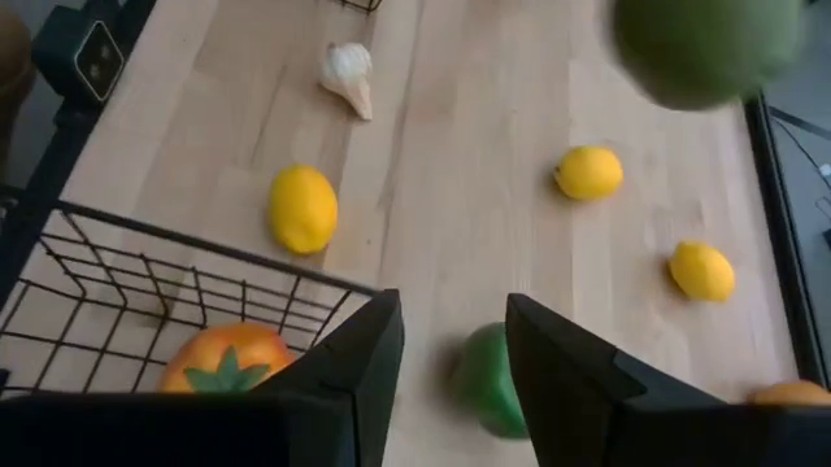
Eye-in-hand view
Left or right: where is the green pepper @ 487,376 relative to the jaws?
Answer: right
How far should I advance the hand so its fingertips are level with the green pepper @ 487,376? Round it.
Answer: 13 cm
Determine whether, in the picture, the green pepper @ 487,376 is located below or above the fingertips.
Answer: below
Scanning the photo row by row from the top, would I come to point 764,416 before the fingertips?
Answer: no
